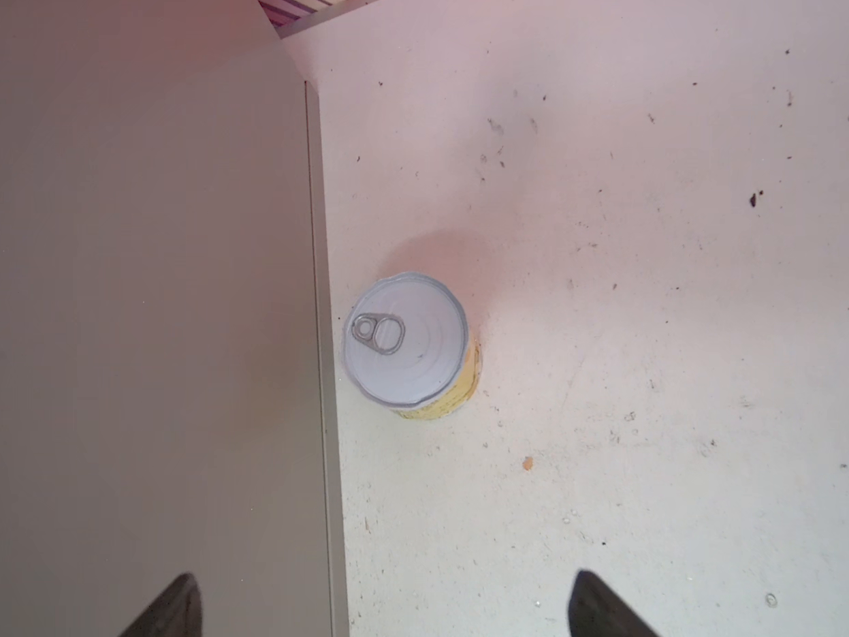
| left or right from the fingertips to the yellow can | right |
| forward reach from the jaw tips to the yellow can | 16.7 centimeters |
